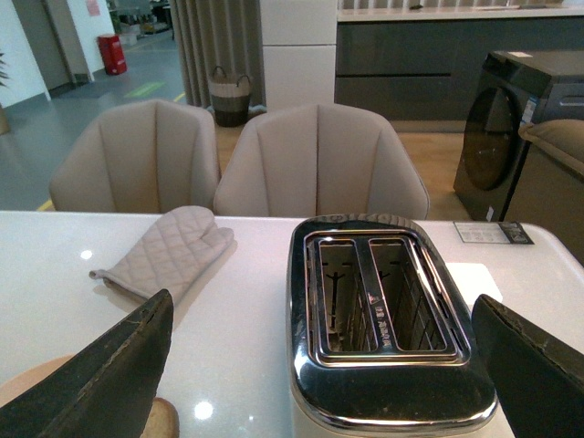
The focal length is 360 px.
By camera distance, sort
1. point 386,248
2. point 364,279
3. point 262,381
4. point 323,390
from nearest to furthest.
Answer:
point 323,390 < point 364,279 < point 386,248 < point 262,381

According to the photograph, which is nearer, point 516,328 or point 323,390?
point 516,328

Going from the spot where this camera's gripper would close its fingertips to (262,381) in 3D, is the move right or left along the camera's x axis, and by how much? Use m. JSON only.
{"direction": "left", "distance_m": 0.046}

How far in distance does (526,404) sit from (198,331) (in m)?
0.502

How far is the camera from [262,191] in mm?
893

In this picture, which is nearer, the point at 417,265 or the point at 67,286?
the point at 417,265

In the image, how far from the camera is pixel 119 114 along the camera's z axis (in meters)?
0.958

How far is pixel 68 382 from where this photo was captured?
0.215 ft

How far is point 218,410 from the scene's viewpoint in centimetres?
43.2

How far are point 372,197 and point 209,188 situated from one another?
1.329 ft

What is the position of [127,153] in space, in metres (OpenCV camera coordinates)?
(-0.443, -0.187, 0.973)

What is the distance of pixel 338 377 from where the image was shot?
0.843 feet

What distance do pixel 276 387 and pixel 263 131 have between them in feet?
1.968

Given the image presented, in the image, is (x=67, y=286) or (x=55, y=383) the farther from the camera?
(x=67, y=286)

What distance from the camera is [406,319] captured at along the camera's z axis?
39.3 centimetres

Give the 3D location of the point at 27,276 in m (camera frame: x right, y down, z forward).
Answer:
(-0.463, 0.094, 0.630)

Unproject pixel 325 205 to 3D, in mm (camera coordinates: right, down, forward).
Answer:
(86, -45, 938)

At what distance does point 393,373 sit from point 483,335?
0.598 feet

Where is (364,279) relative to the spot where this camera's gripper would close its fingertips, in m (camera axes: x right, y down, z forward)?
(0.062, 0.032, 0.249)

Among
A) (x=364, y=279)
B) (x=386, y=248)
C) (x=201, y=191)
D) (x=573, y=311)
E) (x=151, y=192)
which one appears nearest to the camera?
(x=364, y=279)

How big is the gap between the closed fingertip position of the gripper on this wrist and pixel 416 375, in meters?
0.195

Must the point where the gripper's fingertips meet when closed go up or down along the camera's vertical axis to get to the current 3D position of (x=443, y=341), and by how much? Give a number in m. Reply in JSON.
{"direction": "down", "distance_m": 0.073}

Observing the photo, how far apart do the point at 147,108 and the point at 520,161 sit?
1602 millimetres

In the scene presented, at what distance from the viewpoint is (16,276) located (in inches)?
24.93

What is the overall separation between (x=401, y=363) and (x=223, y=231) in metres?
0.497

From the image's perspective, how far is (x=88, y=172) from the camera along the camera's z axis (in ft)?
3.109

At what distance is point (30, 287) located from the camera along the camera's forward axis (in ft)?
1.989
